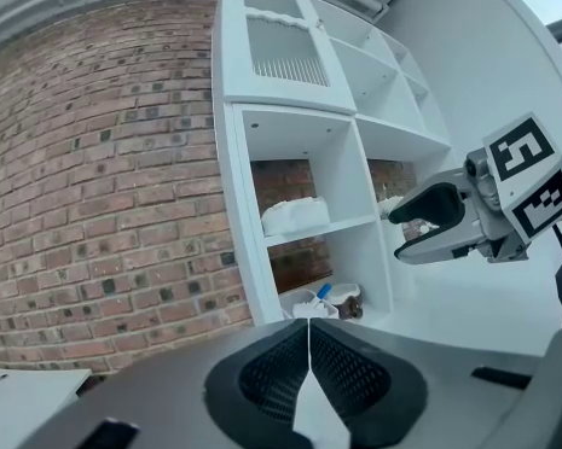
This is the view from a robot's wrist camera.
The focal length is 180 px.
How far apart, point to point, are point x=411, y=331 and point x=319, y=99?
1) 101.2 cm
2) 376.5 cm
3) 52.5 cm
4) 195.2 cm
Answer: 3
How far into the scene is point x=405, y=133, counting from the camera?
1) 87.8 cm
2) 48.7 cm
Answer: 2
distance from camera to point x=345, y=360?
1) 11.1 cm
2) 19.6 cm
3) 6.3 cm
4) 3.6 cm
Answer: 3
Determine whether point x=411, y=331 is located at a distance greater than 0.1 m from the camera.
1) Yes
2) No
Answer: 1
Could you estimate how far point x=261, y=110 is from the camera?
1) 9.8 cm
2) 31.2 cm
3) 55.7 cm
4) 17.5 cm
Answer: 2
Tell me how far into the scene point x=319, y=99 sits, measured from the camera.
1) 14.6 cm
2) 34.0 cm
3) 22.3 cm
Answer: 2
